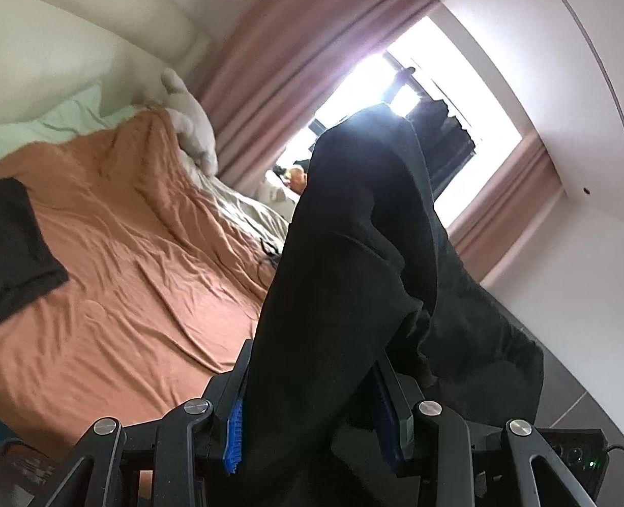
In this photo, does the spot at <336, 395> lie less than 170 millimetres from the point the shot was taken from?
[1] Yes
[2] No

[1]

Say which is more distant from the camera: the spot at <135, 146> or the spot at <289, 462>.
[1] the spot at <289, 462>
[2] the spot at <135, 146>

[2]

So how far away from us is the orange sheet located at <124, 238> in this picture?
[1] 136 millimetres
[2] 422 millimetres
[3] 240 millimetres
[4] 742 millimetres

[4]

